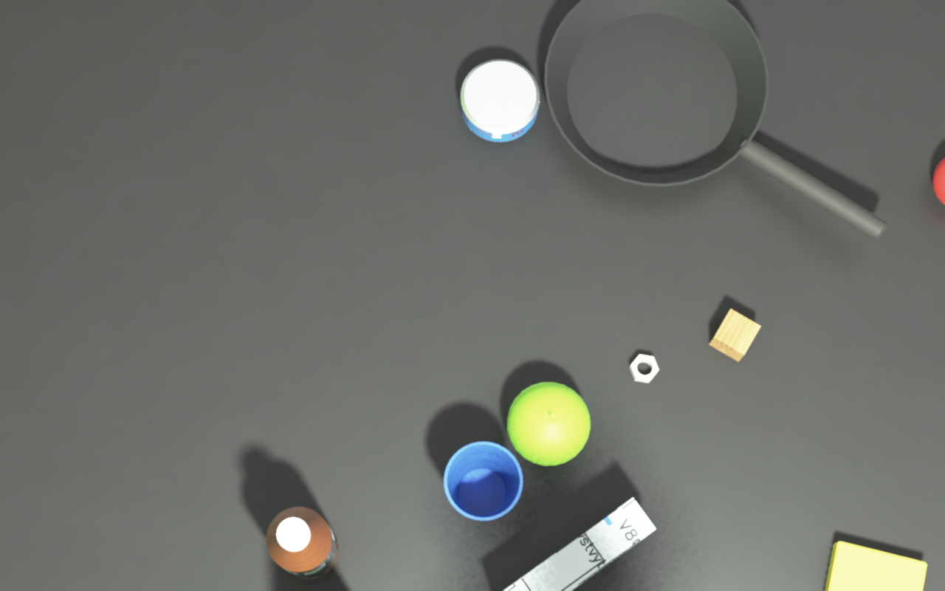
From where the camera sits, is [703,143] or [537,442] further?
[703,143]

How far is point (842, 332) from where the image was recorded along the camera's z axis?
1.691 m

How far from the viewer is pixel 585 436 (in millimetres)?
1608

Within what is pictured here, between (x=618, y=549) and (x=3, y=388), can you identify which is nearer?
(x=618, y=549)

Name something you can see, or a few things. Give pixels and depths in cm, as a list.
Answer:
- cup [483,481]: 164.6 cm
- pan [671,96]: 174.8 cm

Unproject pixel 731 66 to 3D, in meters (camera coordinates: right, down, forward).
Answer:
(0.284, -0.250, 1.756)

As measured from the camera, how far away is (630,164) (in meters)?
1.729

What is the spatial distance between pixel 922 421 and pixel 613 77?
49.2 cm

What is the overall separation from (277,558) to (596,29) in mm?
678

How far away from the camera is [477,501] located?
164.1 centimetres

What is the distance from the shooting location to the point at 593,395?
167.3 centimetres

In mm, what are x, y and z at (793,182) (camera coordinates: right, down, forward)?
(335, -118, 1675)

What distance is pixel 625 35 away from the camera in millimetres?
1764

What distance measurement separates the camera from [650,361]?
65.66 inches

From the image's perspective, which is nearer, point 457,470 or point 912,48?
point 457,470

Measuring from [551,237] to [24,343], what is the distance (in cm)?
56.7

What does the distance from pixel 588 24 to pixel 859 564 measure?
0.639m

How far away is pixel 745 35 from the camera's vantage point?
1.730 m
